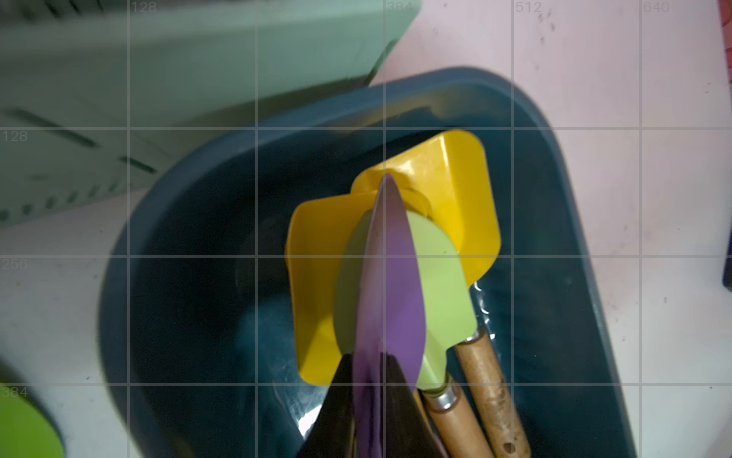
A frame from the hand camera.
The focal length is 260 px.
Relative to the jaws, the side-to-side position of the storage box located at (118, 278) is 0.056 m to the left.
